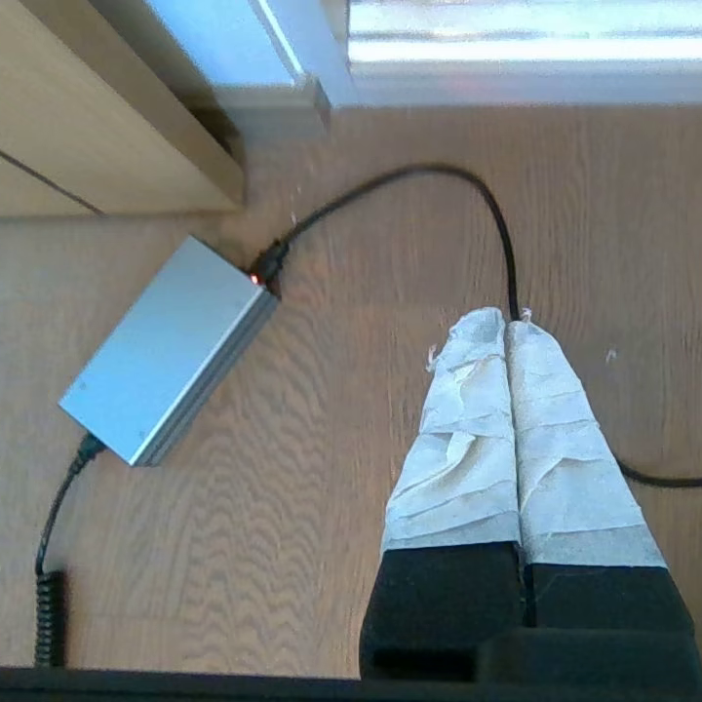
The real-world width of the grey power adapter is close to 11.4 centimetres.
